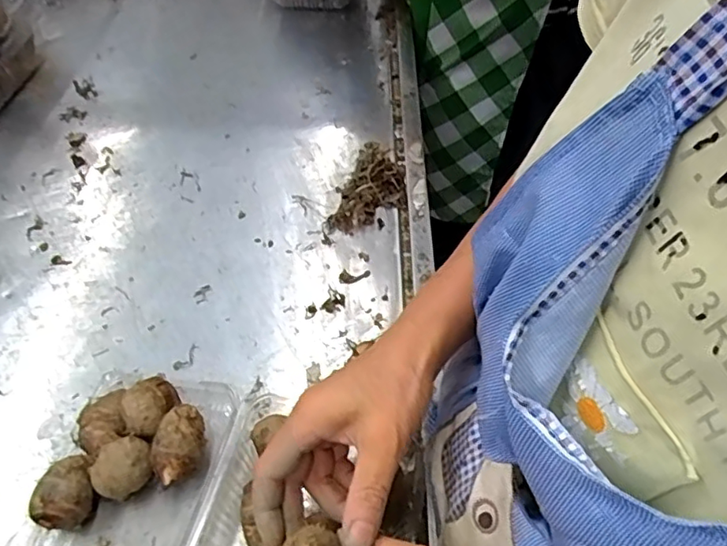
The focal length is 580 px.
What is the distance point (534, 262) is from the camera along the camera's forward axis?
0.790ft

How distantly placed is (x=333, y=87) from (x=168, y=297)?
32.4cm

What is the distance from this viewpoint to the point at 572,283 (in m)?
0.202

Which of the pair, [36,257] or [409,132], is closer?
[36,257]

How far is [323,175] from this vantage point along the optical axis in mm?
597

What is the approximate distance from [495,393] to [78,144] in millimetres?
531

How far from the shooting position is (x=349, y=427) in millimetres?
315

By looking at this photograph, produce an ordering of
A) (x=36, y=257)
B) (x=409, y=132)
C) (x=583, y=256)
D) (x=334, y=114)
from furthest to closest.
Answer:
1. (x=334, y=114)
2. (x=409, y=132)
3. (x=36, y=257)
4. (x=583, y=256)

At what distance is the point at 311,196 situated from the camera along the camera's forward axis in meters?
0.582

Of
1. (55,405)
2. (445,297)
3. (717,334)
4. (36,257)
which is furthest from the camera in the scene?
(36,257)

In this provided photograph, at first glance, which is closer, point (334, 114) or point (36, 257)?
point (36, 257)

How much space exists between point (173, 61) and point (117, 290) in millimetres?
332

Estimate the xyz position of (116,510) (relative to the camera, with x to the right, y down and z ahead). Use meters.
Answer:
(-0.173, 0.166, 0.407)

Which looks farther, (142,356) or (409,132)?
(409,132)

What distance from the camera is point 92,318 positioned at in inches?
19.42

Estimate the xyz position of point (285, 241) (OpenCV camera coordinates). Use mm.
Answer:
(-74, -29, 548)

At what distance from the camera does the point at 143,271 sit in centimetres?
52.2

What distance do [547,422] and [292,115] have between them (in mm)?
523

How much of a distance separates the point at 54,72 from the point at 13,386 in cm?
41.8

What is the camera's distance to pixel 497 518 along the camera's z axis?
0.990 ft

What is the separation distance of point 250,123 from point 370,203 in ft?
0.611

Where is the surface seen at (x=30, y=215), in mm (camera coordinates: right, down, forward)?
(-318, -55, 555)

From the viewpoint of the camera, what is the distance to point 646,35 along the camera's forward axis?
0.708 ft
